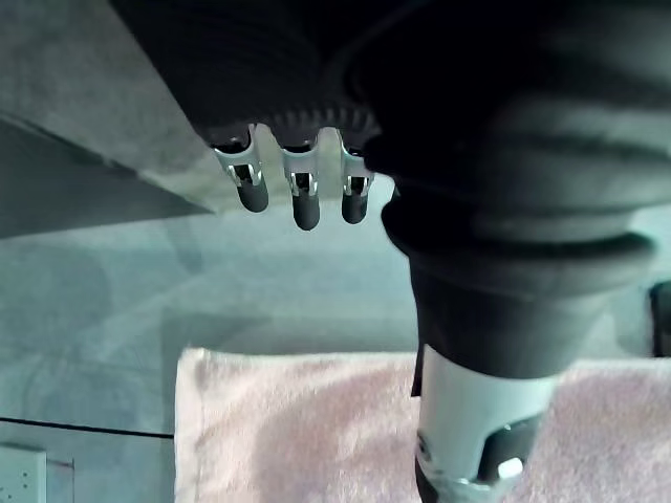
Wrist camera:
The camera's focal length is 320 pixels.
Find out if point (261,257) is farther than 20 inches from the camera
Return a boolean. false
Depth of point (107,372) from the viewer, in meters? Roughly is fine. 0.32
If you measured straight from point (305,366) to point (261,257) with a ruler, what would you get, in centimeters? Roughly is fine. 12
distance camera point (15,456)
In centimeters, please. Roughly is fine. 33
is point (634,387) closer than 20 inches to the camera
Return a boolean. true
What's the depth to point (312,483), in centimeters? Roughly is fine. 25
